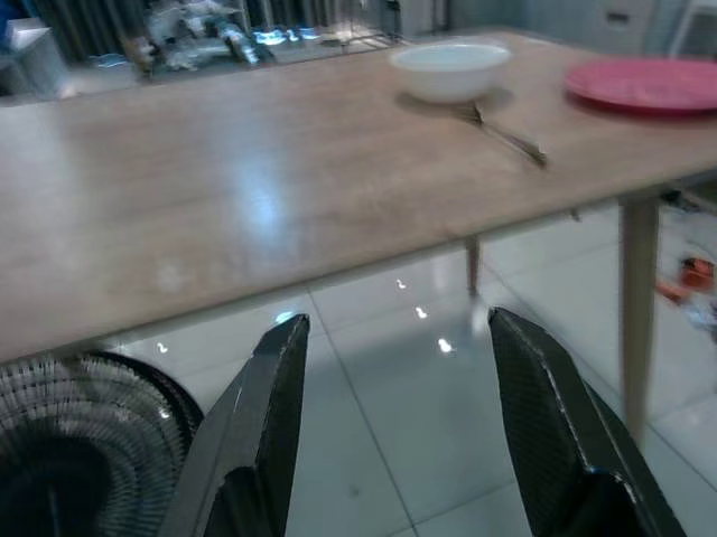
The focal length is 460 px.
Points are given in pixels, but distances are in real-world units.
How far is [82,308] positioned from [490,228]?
294mm

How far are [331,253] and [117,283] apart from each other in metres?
0.16

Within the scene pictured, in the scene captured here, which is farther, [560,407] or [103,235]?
[103,235]

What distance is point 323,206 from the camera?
387 millimetres

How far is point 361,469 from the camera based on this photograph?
0.88 m

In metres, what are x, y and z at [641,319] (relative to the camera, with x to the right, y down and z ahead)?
(0.346, 0.066, 0.564)

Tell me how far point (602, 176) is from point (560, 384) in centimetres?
35.6

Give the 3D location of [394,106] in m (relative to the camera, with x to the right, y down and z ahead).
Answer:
(0.039, -0.200, 0.568)

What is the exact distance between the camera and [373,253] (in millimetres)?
326

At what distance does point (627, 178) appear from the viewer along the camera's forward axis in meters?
0.37

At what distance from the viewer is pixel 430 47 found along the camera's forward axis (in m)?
0.59

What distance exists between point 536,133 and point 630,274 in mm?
223

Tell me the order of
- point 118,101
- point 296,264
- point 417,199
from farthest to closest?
1. point 118,101
2. point 417,199
3. point 296,264

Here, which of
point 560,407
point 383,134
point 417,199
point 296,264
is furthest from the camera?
point 383,134

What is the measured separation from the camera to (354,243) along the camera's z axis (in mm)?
339

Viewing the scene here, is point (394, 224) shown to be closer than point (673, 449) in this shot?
Yes

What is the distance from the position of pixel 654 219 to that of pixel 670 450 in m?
0.61

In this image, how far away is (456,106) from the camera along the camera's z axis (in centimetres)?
53.8

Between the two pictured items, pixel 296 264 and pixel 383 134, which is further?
pixel 383 134

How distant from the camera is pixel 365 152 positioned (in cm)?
46.5

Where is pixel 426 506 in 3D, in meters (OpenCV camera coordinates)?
(0.113, 0.437, 0.823)

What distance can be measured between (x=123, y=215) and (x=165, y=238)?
72 mm

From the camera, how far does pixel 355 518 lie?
32.05 inches
